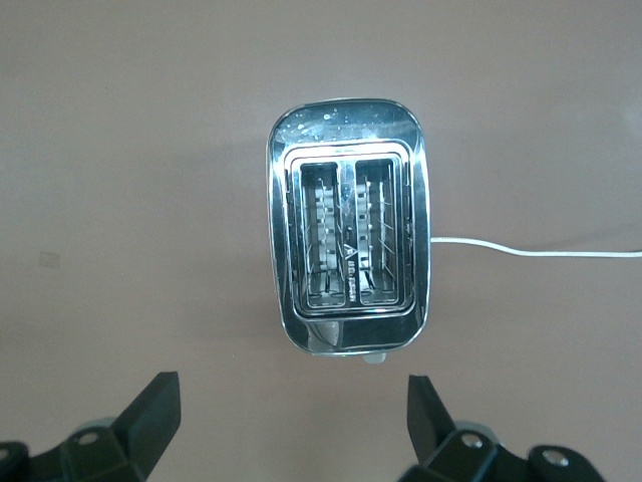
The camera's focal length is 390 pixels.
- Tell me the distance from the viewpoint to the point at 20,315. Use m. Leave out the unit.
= 0.575
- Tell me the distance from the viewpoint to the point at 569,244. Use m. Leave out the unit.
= 0.556
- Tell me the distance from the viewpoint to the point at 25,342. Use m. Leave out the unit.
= 0.580
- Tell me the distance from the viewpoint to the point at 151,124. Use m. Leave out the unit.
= 0.539
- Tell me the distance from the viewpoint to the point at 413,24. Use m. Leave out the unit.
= 0.519
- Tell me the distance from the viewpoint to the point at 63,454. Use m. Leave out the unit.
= 0.100
